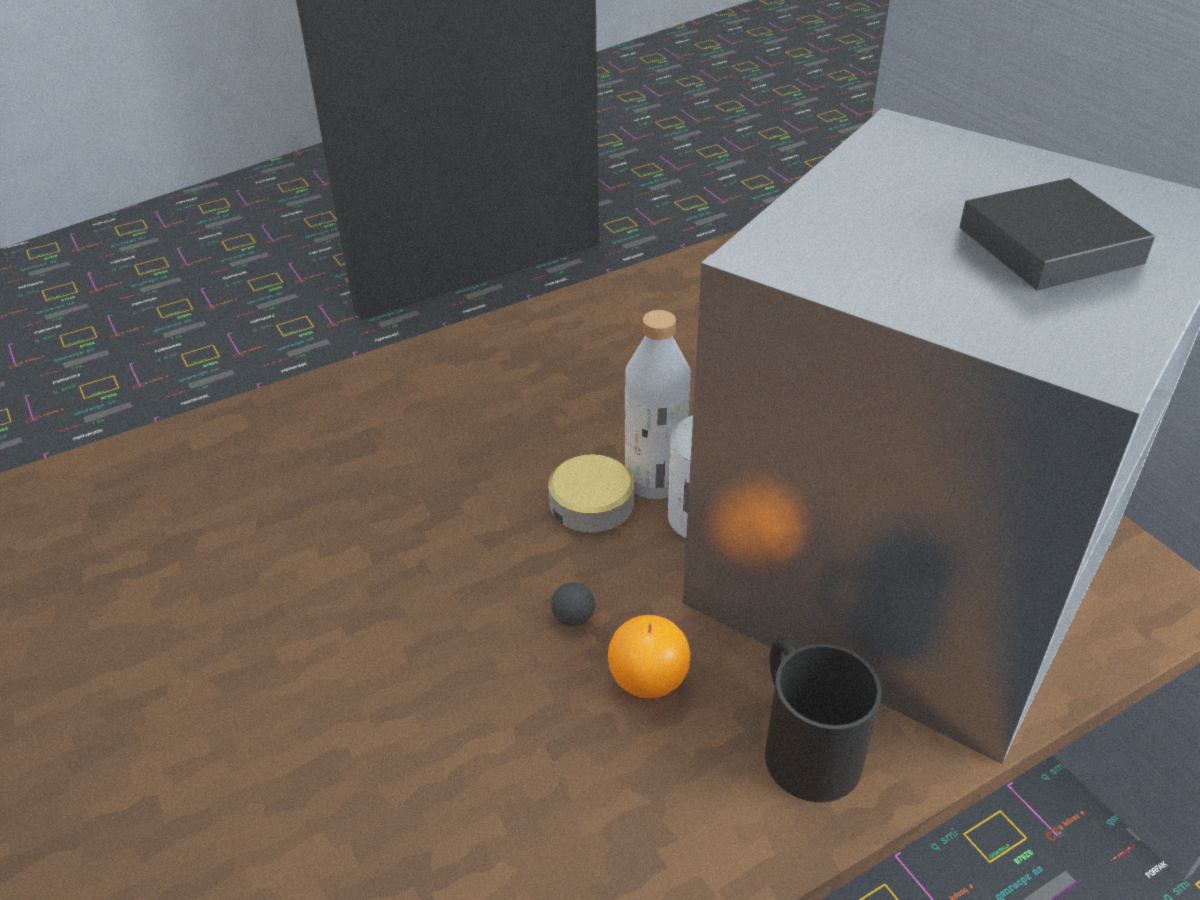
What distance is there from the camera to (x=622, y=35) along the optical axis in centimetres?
381.3

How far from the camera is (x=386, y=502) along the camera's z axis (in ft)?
3.748

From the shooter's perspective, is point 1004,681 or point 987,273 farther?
point 1004,681

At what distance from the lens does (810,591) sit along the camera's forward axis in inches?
36.35

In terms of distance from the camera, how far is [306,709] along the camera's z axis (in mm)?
952

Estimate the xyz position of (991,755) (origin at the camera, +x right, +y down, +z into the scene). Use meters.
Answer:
(0.316, 0.246, 0.906)

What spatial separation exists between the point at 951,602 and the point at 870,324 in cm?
23.5

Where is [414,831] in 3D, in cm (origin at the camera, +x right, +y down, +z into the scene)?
(-14.3, 29.4, 86.6)

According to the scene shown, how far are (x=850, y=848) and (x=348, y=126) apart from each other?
1.886 meters

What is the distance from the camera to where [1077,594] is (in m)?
1.021

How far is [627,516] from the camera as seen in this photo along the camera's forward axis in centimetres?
111.2

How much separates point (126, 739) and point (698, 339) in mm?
575

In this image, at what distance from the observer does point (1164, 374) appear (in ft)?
3.127

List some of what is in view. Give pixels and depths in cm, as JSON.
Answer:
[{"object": "bottle", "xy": [654, 404], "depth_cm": 106.1}, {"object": "box", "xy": [1055, 233], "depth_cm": 77.6}]

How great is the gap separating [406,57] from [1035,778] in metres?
1.768

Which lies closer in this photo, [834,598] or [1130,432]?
[1130,432]

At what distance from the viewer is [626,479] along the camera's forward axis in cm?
111.2

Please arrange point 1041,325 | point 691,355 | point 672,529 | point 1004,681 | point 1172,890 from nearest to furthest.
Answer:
1. point 1041,325
2. point 1004,681
3. point 672,529
4. point 691,355
5. point 1172,890
